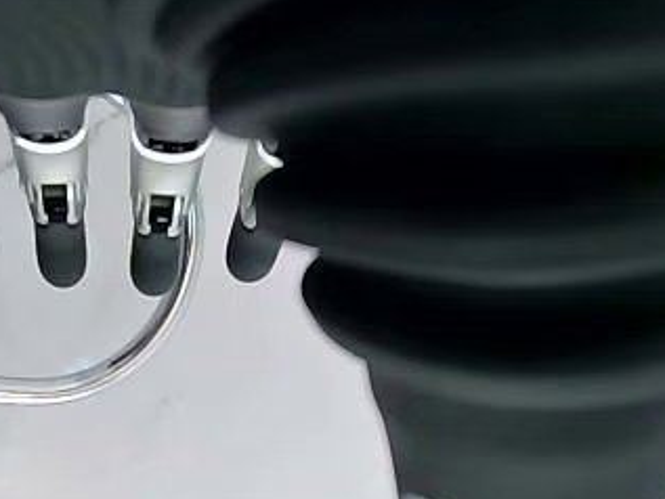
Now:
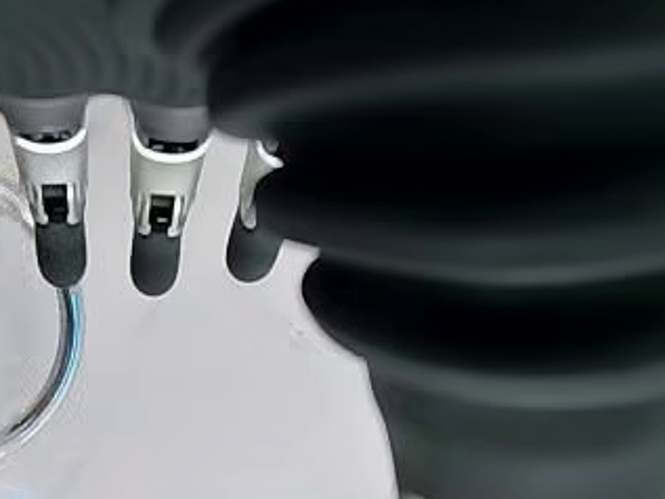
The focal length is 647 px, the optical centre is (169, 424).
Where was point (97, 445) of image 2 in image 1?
[183, 381]
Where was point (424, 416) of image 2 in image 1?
on the gripper
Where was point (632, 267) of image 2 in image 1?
on the gripper
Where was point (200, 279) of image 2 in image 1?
hidden
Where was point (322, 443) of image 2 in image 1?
hidden
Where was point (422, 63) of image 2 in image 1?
on the gripper
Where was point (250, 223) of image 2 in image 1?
on the gripper
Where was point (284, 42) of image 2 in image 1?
on the gripper
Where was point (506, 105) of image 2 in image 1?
on the gripper
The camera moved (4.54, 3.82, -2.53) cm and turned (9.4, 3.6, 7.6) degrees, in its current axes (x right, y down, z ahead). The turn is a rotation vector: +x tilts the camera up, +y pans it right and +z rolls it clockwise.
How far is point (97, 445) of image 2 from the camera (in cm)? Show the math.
Match in image 1: (183, 381)
Lens distortion: small
With the camera's turn undone = (183, 381) rotated by (-9.4, -3.6, -7.6) degrees = (144, 488)
Parallax in x = 144 - 97 = 47 px
Pixels from centre = 144 - 169 = -25 px
Depth = (focal length · move right - pixels from centre · move ahead) / parallax = (647 · 4.54 - (-25) · (-2.53)) / 47 = (2937.38 - 63.25) / 47 = 2874.13 / 47 = 61.2 cm
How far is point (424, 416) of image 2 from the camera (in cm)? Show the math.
Match in image 1: it moves with the camera, so can't triangulate
Estimated depth ≈ 6.5 cm
